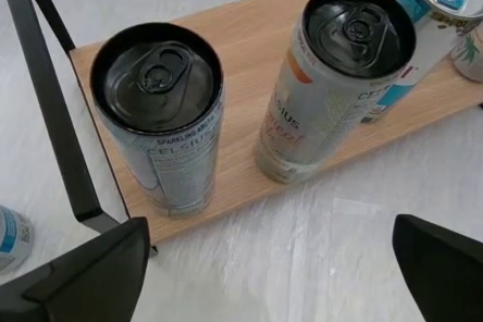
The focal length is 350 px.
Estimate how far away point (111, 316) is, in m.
0.080
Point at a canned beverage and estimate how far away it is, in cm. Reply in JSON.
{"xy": [354, 34], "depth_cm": 16.3}
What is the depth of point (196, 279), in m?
0.313
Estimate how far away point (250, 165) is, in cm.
29.9
